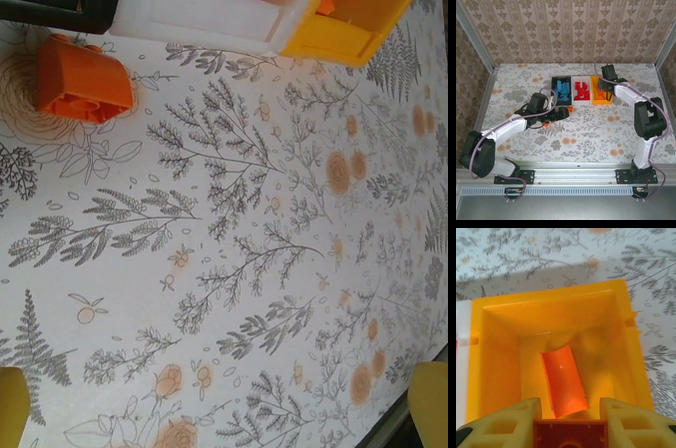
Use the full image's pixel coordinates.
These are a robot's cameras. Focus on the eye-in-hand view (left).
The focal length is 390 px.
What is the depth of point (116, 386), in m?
0.20
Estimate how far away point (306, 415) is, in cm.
31.1
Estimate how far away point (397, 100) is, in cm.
44.2
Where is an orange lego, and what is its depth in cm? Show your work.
Position in the image: (83, 80)
Edge pixels: (36, 71), (133, 90)
Size in pixels = √((133 − 36)² + (90 − 71)²) = 99 px
Actual size ≈ 4.4 cm
Depth = focal length × actual size / size in pixels = 390 × 4.4 / 99 = 17.3 cm
